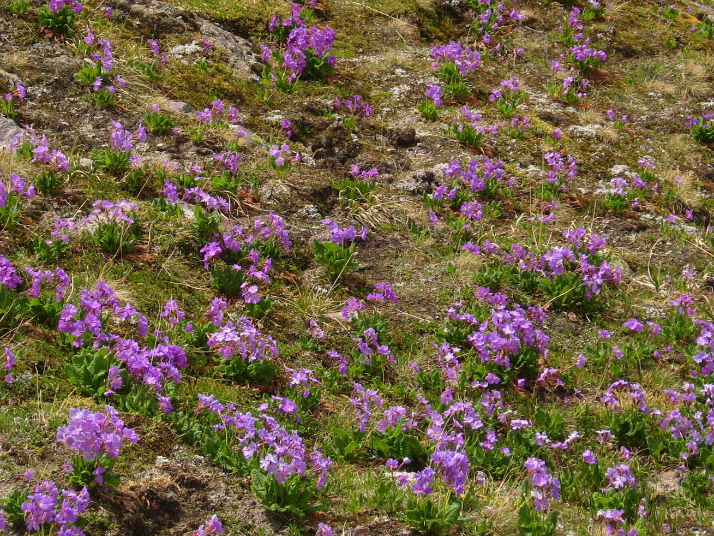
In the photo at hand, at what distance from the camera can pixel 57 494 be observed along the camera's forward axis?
4.57m

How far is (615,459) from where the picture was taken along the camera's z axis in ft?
20.6

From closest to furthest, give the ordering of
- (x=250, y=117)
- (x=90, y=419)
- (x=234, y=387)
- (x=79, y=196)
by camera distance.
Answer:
1. (x=90, y=419)
2. (x=234, y=387)
3. (x=79, y=196)
4. (x=250, y=117)

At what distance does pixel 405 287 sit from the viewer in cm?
763

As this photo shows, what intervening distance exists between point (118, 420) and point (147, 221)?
2.62m

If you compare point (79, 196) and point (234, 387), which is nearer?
point (234, 387)

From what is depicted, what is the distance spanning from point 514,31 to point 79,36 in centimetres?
601

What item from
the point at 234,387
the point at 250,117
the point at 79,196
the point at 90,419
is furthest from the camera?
the point at 250,117

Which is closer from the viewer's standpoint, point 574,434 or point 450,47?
point 574,434

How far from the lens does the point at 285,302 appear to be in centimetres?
704

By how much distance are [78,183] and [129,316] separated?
1.95 metres

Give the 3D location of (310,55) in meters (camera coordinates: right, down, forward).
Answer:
(-0.56, -2.55, 10.09)

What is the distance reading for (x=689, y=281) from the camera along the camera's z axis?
27.3 feet

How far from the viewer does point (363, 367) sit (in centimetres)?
665

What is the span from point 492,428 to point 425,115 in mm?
4610

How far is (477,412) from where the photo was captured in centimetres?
635

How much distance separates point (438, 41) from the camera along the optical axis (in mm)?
11400

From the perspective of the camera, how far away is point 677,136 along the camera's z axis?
1040 cm

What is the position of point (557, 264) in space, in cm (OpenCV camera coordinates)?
(186, -3, 784)

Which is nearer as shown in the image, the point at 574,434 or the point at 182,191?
the point at 574,434

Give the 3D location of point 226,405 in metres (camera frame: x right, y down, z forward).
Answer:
(-0.89, 0.93, 5.66)

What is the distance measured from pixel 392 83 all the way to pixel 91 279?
519 centimetres

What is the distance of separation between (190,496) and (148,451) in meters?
0.42
